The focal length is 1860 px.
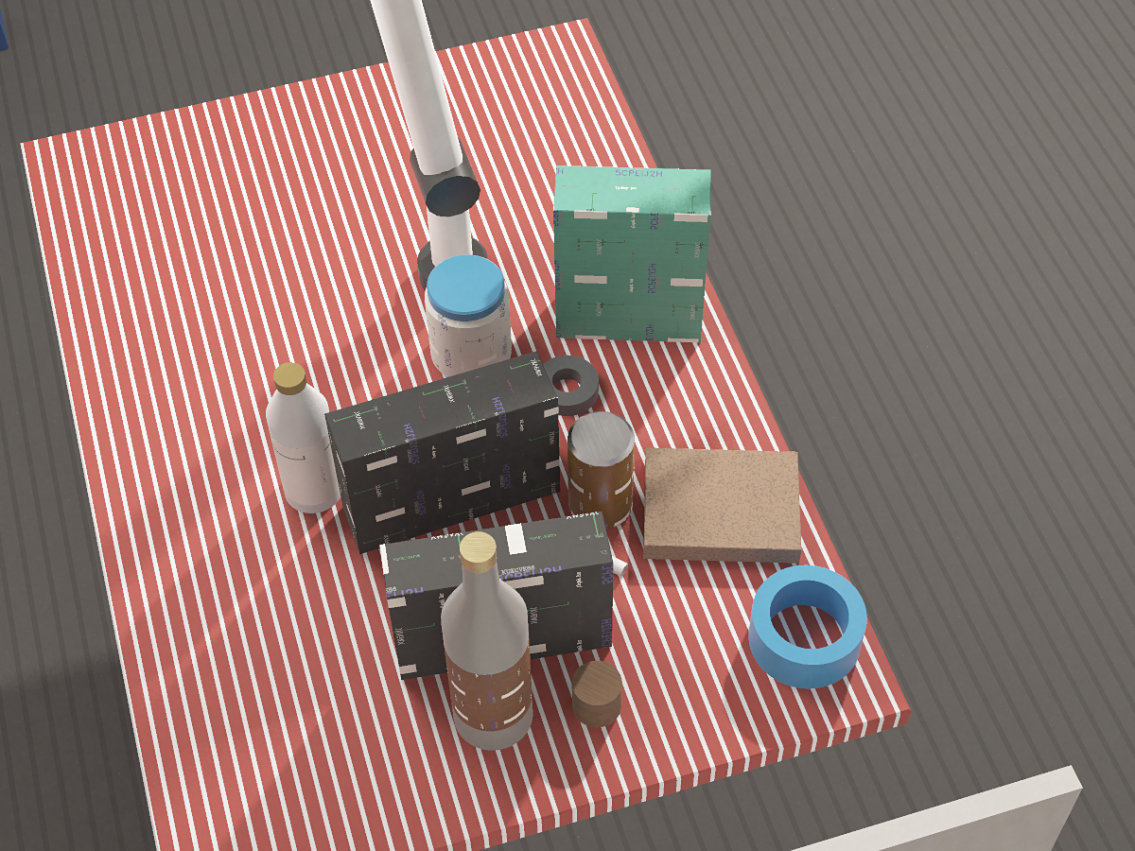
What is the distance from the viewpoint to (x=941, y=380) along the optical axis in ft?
9.631

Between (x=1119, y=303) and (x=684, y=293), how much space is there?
1.311 metres

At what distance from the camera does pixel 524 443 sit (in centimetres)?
183.1

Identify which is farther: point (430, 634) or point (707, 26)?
point (707, 26)

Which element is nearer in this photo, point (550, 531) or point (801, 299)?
point (550, 531)

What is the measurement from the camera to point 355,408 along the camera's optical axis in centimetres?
178.5

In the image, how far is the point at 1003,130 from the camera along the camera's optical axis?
3.254m

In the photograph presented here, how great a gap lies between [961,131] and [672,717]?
5.845ft

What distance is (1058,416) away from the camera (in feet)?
9.490

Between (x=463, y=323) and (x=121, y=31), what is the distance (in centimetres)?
177.4

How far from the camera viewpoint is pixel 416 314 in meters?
2.064

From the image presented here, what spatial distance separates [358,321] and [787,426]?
1.013m

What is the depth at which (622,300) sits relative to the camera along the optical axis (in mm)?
1983

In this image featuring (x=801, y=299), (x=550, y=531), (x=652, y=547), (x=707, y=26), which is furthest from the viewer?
(x=707, y=26)

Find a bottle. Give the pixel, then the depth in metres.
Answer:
(302, 442), 1.809 metres

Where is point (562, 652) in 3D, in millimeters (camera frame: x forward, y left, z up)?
(1809, 5, -222)

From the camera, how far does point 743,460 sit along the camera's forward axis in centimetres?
191.3

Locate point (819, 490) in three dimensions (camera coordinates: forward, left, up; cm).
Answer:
(281.6, -38.2, -9.8)
